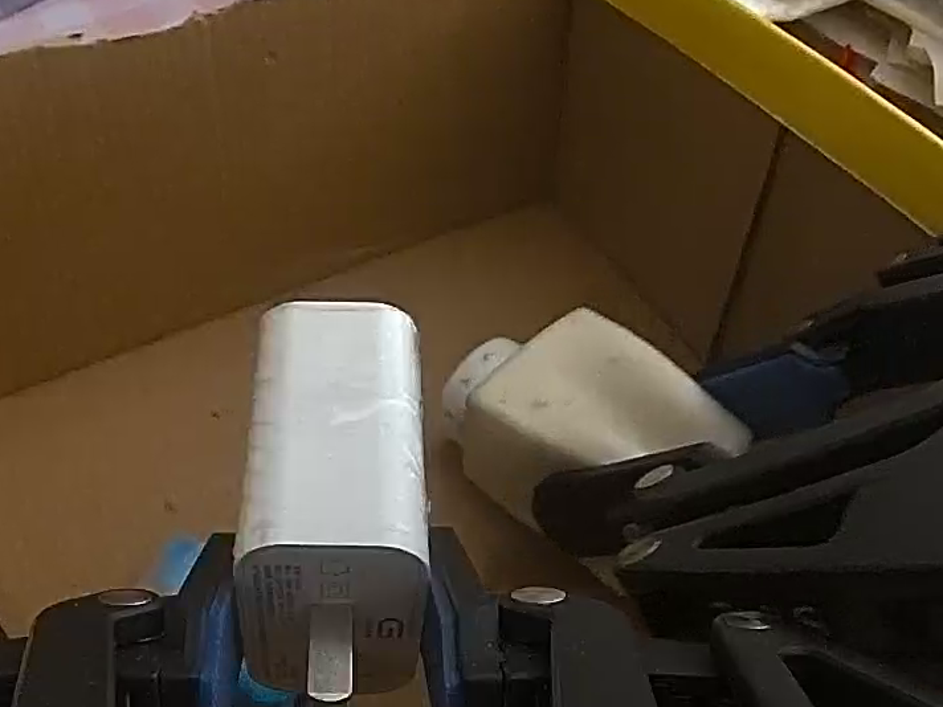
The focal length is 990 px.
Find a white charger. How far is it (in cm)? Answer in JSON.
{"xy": [333, 562], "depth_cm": 12.0}
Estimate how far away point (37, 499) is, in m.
0.276
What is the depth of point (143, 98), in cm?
26.0
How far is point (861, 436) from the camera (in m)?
0.124
